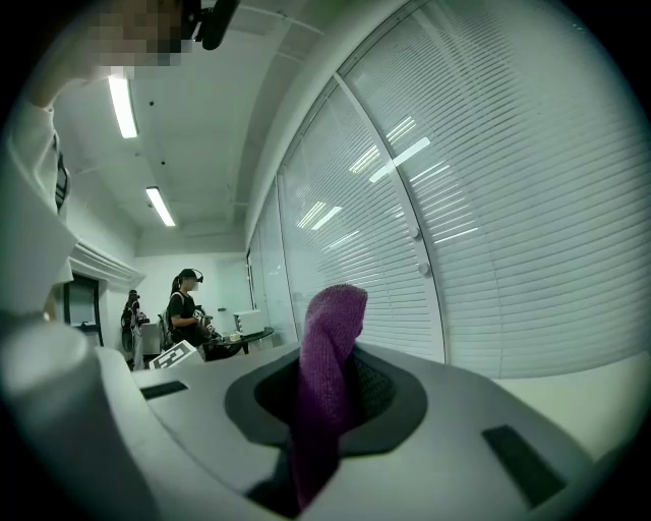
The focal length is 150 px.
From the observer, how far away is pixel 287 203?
1.317 metres

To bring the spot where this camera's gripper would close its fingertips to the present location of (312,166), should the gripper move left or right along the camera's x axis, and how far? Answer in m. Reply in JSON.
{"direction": "left", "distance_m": 0.090}

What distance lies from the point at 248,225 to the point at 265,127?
205.4 centimetres

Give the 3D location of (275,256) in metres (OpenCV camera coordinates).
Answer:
(-0.559, -0.068, 1.603)

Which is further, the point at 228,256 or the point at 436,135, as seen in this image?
the point at 228,256

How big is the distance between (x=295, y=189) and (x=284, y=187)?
1.086 feet

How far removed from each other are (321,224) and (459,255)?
678 millimetres

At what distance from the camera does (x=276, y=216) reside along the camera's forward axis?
155.4 cm

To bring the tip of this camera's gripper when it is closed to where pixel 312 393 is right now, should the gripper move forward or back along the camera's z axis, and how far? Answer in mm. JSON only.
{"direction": "back", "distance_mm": 47}

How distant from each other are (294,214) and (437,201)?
101.7 cm

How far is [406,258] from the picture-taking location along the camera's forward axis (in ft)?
1.506

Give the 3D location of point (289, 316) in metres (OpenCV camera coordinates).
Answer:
(-0.346, 0.490, 1.345)

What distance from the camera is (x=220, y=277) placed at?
3.619 metres

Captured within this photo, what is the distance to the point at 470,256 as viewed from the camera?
1.005 ft

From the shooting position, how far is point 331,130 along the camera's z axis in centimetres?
74.9

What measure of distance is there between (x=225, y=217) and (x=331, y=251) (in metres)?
4.313

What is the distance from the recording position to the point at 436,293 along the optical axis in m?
0.361

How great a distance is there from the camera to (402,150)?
1.410 ft

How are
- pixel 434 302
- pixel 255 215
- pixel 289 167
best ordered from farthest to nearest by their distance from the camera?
1. pixel 255 215
2. pixel 289 167
3. pixel 434 302

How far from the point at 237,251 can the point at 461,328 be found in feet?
15.365

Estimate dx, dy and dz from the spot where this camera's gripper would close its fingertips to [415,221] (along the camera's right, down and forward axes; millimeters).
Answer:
(261, -174, 295)

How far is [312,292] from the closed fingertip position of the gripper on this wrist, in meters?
0.885

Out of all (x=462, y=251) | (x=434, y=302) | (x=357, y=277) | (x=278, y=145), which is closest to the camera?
(x=462, y=251)

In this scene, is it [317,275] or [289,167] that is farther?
[289,167]

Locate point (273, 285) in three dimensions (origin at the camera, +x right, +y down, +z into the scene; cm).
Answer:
(-63.4, 25.9, 173.9)

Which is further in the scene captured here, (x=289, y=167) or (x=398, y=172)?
(x=289, y=167)

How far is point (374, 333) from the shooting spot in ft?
1.872
